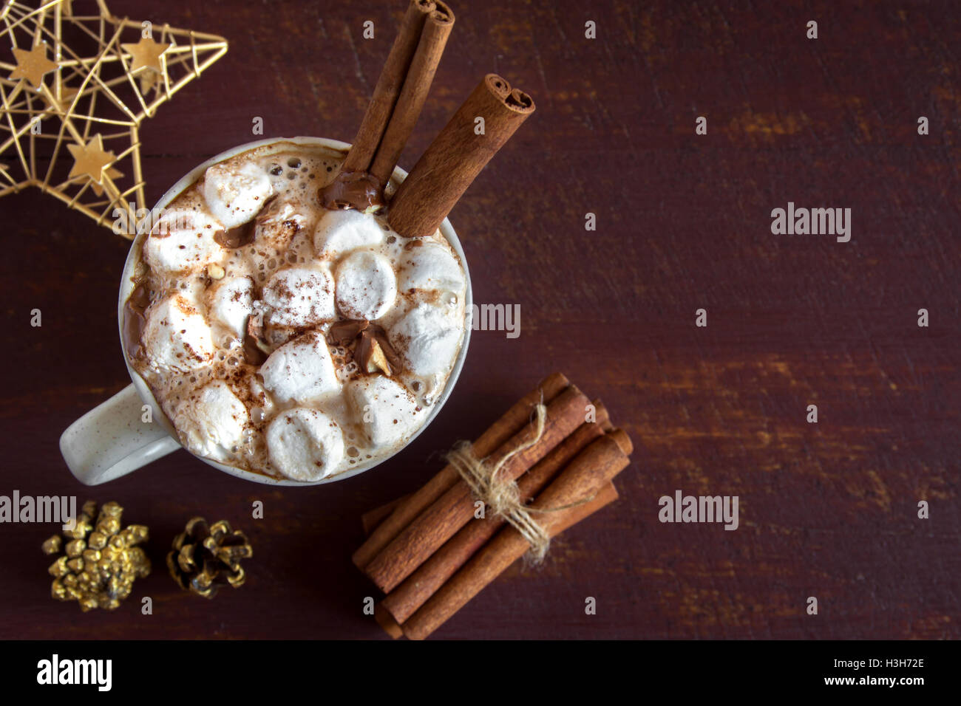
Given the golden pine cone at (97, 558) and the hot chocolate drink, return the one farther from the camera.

The golden pine cone

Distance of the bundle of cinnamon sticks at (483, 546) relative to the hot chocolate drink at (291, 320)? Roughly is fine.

Roughly 92 millimetres

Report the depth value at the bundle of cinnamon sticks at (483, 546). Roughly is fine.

Roughly 312 millimetres

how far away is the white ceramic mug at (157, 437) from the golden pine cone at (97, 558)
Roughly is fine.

Roughly 55 millimetres

